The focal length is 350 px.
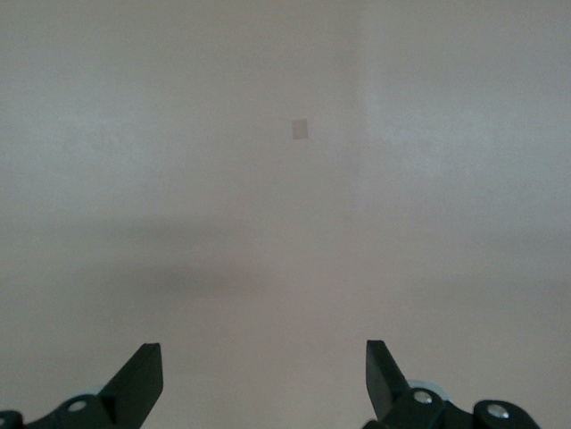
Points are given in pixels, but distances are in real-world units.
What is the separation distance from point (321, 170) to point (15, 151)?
0.50 metres

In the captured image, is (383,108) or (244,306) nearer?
(383,108)

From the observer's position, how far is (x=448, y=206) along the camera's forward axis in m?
0.55

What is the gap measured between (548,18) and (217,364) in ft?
2.48

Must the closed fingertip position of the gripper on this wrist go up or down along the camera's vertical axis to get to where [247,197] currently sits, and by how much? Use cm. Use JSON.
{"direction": "up", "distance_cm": 9.5}

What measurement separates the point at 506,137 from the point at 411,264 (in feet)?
0.81

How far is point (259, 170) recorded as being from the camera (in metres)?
0.56

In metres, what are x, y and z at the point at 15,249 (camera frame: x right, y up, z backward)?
(-0.462, -0.053, -0.581)

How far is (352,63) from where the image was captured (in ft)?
1.74

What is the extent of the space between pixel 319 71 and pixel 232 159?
0.632 feet

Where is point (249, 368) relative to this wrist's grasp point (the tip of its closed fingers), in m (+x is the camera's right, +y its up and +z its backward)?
(-0.057, -0.197, -0.430)

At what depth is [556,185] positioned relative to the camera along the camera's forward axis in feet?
1.78

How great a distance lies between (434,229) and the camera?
55.8 centimetres

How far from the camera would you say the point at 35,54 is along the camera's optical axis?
0.54m

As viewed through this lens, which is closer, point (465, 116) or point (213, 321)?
point (465, 116)

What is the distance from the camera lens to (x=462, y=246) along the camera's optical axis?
1.836 ft

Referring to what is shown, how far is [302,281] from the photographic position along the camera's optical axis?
0.57 m

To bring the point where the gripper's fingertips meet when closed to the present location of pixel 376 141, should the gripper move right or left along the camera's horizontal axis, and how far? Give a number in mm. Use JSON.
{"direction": "right", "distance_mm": 150}

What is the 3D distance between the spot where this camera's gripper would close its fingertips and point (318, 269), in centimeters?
41.2

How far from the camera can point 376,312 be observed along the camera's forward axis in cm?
57.6

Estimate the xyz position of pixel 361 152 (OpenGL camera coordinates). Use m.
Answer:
(0.116, 0.104, -0.547)

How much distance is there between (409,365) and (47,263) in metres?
0.64

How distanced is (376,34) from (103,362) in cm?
70.7

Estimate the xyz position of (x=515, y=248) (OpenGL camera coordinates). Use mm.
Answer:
(369, -50, -558)
